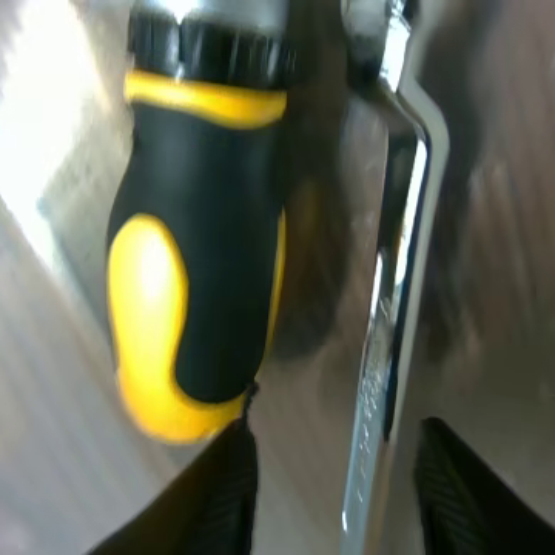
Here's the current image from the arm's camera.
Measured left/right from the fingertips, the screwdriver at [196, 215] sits 0.8 in left.
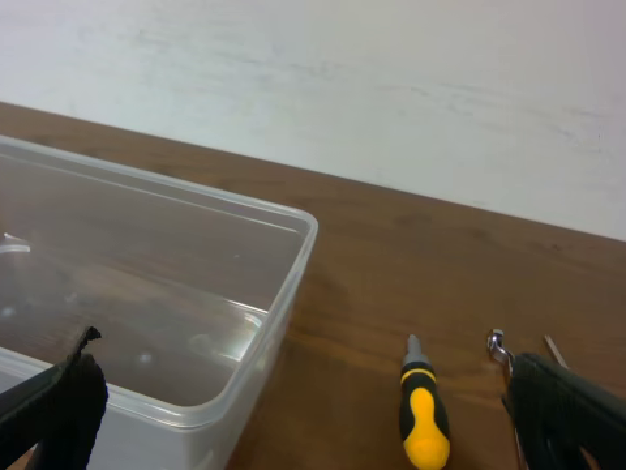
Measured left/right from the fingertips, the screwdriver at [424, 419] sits 2.9 in right.
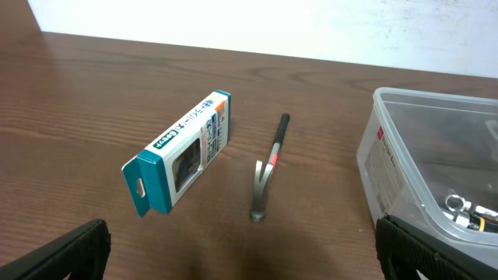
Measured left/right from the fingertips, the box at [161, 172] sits 3.1 in left.
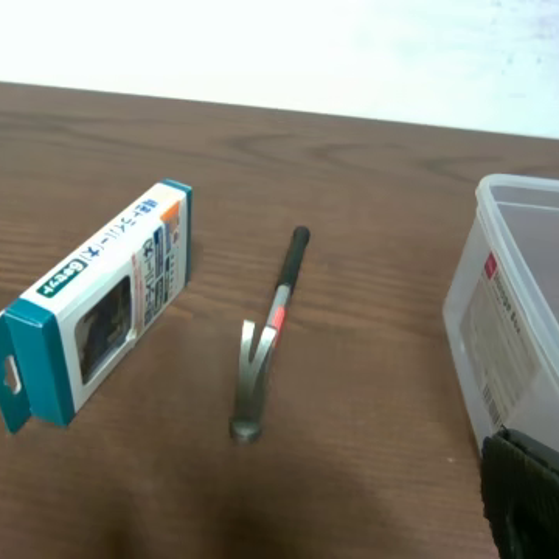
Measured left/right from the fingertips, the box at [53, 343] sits 3.1 in left.
